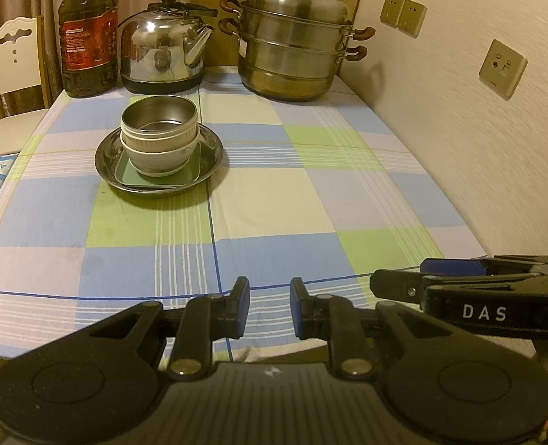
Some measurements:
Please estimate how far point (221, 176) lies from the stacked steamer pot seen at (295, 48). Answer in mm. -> Straight line: 357 mm.
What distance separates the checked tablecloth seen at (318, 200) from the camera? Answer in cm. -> Close to 45.8 cm.
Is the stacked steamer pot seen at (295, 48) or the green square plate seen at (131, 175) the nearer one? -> The green square plate, by the look of it.
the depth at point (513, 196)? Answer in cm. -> Approximately 37.8 cm.
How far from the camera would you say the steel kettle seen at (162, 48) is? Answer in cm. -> Its depth is about 55.2 cm.
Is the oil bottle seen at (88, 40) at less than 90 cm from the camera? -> Yes.
